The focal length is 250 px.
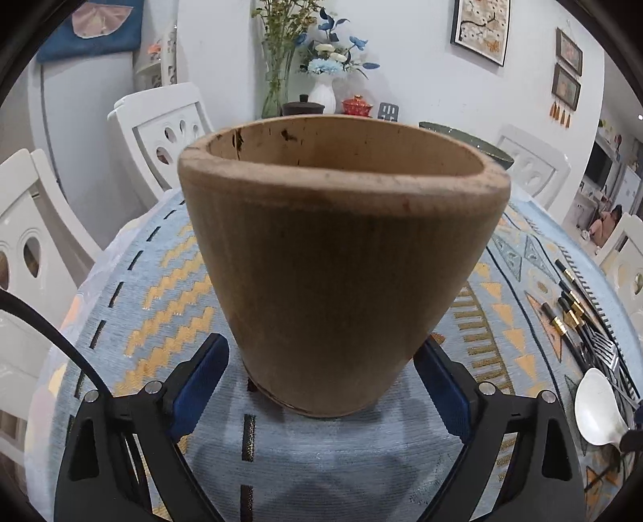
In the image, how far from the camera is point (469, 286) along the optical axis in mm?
191

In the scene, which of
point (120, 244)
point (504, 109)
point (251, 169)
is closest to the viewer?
point (251, 169)

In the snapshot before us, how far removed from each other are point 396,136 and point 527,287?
0.751 feet

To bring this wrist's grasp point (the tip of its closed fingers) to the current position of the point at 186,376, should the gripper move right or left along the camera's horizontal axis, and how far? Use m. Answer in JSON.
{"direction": "left", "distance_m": 0.049}

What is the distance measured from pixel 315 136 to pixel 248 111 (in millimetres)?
708

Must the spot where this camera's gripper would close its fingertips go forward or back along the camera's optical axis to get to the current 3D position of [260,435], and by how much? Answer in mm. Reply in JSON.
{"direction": "back", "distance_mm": 28}

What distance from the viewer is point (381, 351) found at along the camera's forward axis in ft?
0.216

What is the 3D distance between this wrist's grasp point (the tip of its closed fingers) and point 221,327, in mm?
66

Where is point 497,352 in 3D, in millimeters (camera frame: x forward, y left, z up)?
(141, -133, -63)

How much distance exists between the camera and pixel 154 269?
17.6 centimetres

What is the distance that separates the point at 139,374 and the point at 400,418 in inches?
6.24

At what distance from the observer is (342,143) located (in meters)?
0.100

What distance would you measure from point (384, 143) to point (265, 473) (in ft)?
0.536

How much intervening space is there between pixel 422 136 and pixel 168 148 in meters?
0.474

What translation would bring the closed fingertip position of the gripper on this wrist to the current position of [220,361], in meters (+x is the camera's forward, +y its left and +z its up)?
(-0.026, 0.046, -0.009)

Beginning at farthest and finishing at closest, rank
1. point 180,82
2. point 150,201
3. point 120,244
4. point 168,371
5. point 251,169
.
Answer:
point 180,82 > point 150,201 > point 120,244 > point 168,371 > point 251,169

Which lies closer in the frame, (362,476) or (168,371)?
(362,476)

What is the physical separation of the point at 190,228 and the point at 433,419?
252 mm

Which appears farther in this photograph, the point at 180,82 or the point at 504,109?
the point at 504,109

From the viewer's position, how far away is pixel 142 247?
193 millimetres

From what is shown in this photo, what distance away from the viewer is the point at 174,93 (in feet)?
1.204

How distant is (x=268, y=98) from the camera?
654 millimetres

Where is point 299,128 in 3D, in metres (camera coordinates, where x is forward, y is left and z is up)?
(0.094, 0.009, 0.060)

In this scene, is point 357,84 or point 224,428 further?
point 357,84

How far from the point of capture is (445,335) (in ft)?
0.505

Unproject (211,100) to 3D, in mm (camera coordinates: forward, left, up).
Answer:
(572, 327, 506)

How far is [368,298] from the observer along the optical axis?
0.049m
